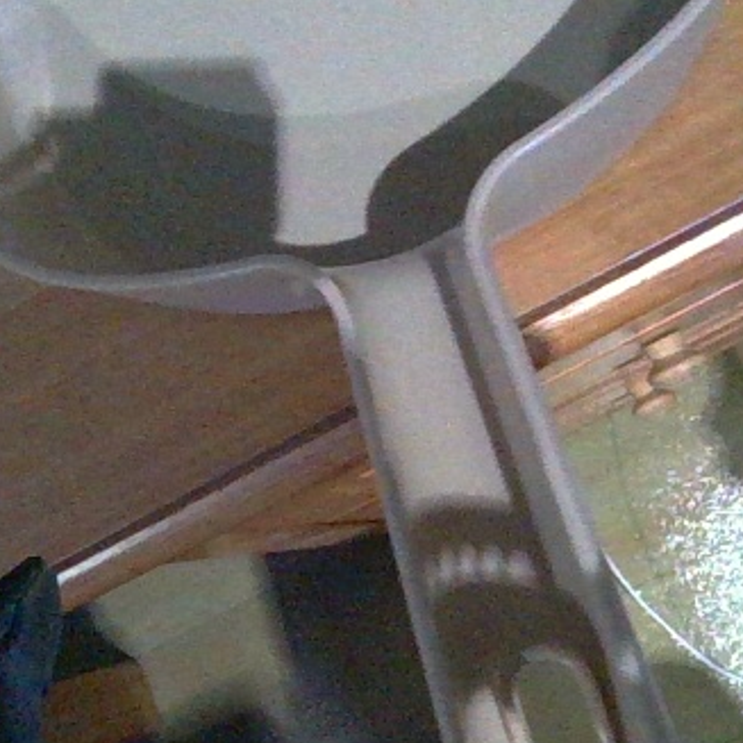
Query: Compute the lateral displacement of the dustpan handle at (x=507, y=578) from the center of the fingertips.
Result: 1.8 centimetres right.
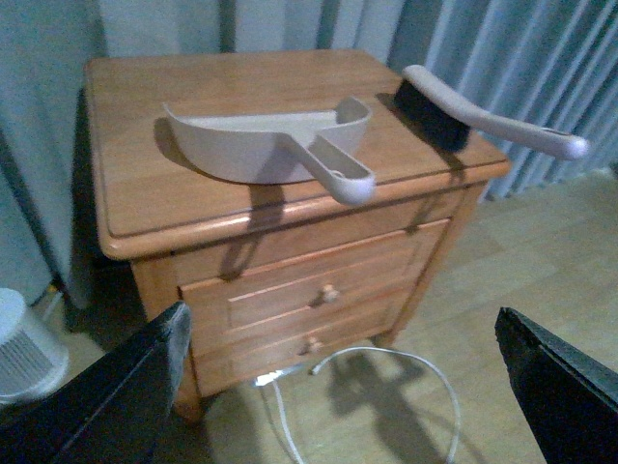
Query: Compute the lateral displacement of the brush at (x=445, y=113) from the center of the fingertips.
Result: 16.3 centimetres right.
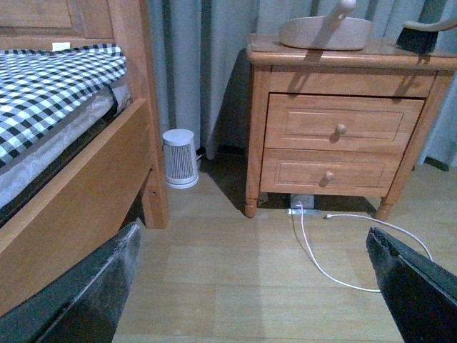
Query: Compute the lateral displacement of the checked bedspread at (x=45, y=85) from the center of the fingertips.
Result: 24.7 centimetres left.
